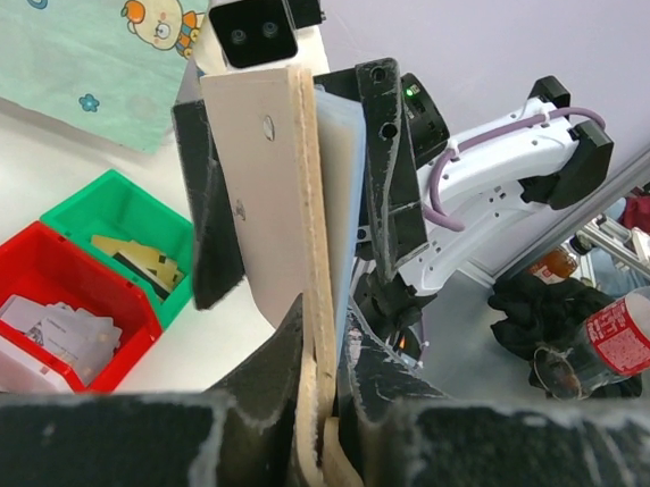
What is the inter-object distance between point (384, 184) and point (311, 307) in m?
0.13

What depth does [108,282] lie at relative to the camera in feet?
1.76

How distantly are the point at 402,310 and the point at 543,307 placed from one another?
15.04 inches

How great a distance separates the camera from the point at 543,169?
0.47 metres

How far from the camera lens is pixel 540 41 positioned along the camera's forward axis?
2.382ft

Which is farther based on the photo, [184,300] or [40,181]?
[40,181]

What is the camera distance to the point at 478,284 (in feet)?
3.19

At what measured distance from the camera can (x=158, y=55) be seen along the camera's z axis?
0.59 m

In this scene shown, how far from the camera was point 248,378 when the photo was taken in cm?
8.3

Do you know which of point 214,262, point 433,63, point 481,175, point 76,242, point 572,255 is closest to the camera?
point 214,262

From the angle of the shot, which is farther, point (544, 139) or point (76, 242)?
point (76, 242)

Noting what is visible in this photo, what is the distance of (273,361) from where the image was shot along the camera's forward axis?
3.55 inches

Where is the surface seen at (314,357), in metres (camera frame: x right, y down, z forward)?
(-0.002, 0.021, 0.093)

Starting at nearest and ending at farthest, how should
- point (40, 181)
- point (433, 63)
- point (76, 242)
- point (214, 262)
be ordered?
point (214, 262)
point (76, 242)
point (40, 181)
point (433, 63)

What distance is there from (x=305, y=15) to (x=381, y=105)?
70 millimetres

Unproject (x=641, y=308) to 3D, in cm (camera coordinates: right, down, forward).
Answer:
(47.4, 9.7, 72.7)

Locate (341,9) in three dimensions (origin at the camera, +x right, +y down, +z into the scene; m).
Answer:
(0.026, -0.374, 0.777)

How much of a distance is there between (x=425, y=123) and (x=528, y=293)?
685 mm

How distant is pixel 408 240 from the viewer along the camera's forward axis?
0.26 meters

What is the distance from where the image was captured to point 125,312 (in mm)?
557

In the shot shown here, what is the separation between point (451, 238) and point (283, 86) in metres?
0.51

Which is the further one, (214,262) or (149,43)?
(149,43)

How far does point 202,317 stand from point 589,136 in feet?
1.61
